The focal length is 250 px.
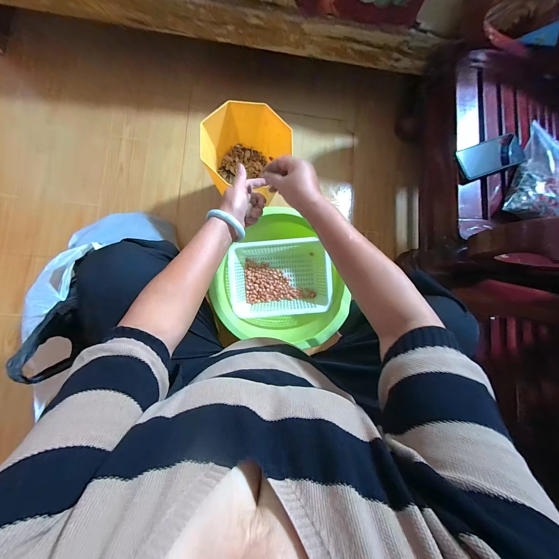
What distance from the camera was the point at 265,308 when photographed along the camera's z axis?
75.8cm

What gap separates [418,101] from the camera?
84.8cm

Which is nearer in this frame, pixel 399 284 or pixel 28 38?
pixel 399 284

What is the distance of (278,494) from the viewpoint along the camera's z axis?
0.600 ft

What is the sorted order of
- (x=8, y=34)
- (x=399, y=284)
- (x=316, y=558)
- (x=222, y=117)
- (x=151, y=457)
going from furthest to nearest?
1. (x=8, y=34)
2. (x=222, y=117)
3. (x=399, y=284)
4. (x=151, y=457)
5. (x=316, y=558)

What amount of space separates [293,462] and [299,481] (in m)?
0.01

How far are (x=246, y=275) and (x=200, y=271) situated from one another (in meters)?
0.41

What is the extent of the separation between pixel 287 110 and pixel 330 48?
0.906ft

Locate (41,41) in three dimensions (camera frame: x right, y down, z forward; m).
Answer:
(-0.727, -0.726, 0.727)

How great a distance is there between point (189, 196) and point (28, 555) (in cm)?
81.1

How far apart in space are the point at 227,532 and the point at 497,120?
937 mm

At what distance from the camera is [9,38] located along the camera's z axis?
0.71 meters

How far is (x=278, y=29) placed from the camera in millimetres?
669

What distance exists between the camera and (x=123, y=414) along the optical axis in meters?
0.23

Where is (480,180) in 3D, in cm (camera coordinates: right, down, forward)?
(49.2, -24.3, 60.4)

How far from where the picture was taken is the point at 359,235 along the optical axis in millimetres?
350

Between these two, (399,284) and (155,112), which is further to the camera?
(155,112)

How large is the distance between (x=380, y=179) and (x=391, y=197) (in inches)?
3.42

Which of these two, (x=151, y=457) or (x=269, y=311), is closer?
(x=151, y=457)

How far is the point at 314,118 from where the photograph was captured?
957mm

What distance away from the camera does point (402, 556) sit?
15.3 centimetres

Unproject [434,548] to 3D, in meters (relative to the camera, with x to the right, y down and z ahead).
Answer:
(0.092, 0.160, 0.151)

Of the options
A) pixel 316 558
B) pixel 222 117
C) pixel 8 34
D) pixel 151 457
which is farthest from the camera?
pixel 8 34
